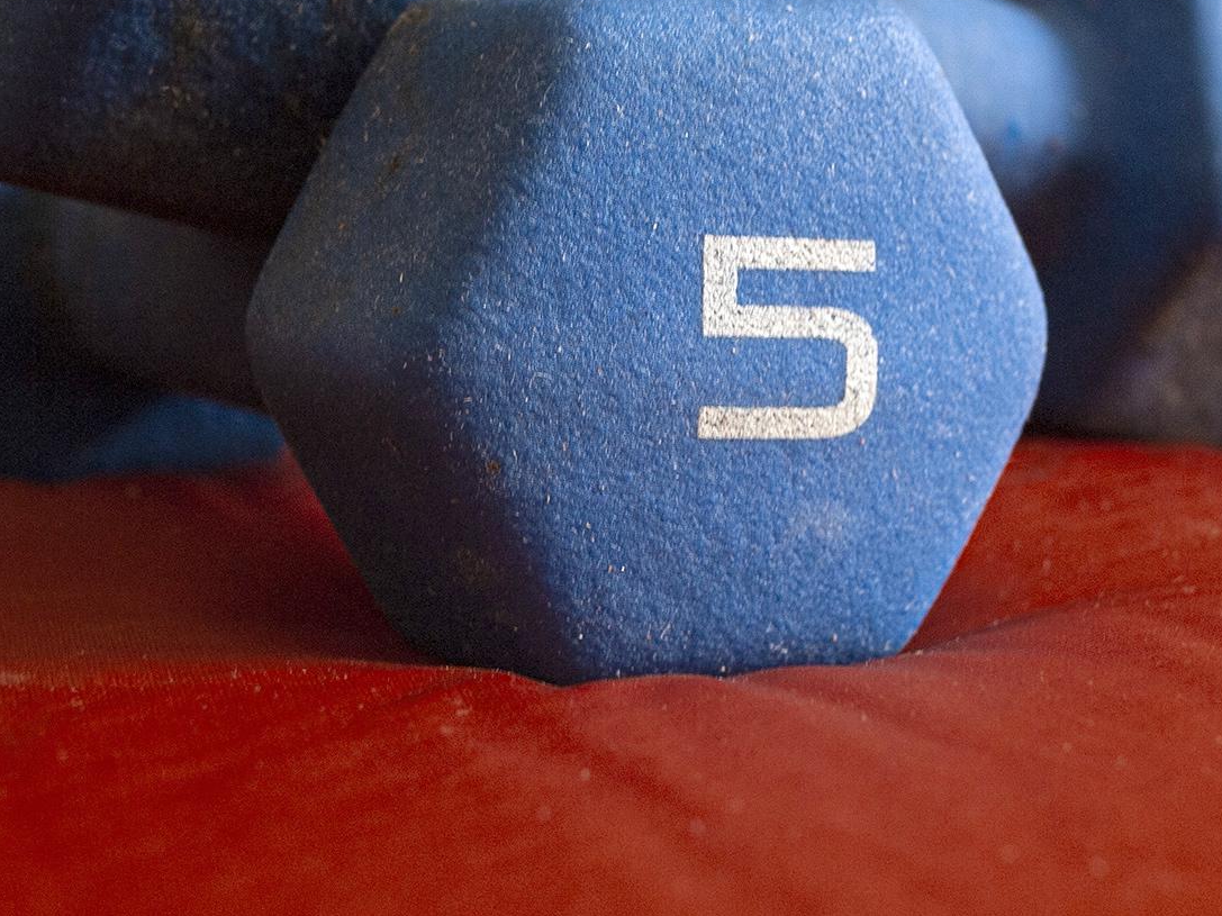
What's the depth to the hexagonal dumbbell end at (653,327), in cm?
The depth is 30.0cm.

